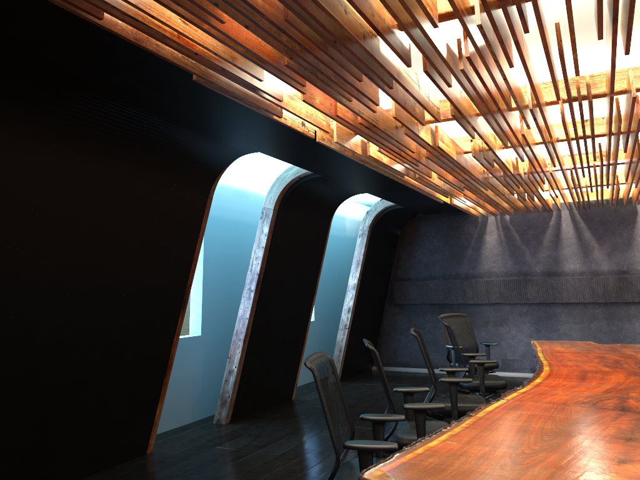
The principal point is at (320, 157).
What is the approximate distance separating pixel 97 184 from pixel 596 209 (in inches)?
341

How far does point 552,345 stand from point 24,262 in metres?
6.55

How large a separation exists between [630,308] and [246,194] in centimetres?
679

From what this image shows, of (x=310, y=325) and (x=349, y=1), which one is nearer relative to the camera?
(x=349, y=1)

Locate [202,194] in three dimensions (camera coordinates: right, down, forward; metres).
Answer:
(-1.25, 0.39, 5.84)

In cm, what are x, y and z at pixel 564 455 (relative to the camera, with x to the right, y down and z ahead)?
(118, 144, 264)

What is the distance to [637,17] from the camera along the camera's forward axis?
4.13 m

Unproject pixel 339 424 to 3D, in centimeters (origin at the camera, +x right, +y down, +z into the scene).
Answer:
(12, 164, 337)

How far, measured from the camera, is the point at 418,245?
36.8 ft

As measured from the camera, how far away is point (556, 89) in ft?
12.3

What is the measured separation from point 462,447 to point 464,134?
16.1 ft

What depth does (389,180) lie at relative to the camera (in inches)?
291

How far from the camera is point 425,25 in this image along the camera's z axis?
2.84 m

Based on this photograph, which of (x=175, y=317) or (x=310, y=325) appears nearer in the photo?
(x=175, y=317)

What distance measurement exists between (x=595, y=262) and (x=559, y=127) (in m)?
5.11

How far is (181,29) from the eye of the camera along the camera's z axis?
282cm

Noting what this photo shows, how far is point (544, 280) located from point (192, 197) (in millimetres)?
7162

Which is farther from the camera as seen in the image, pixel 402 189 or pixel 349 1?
pixel 402 189

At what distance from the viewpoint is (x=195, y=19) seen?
2715 millimetres

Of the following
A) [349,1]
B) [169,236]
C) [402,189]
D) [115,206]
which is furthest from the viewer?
[402,189]

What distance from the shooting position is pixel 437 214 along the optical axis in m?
11.2

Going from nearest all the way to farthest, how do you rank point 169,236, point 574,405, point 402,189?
1. point 574,405
2. point 169,236
3. point 402,189

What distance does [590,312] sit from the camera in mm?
9604
